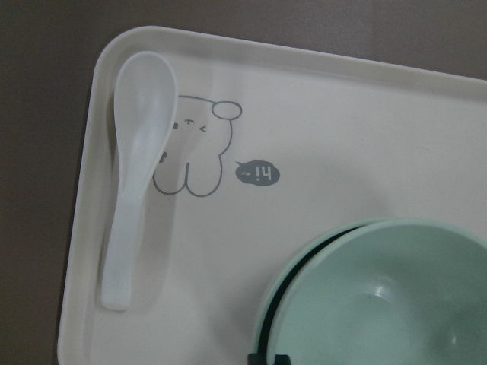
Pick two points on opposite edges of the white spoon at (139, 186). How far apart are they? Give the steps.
True size ≈ 11.7 cm
Edge pixels: (135, 259), (148, 52)
Size in the image = √((148 − 135)² + (259 − 52)²) = 207 px
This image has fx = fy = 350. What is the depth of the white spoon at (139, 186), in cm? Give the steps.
Distance from the camera = focal length × true size / size in the image = 350 × 11.7 / 207 = 19.8 cm
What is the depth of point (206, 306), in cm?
21.5
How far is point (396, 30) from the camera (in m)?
0.246
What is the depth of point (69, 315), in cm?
19.8
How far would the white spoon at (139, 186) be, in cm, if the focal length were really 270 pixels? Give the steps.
Distance from the camera = focal length × true size / size in the image = 270 × 11.7 / 207 = 15.3 cm
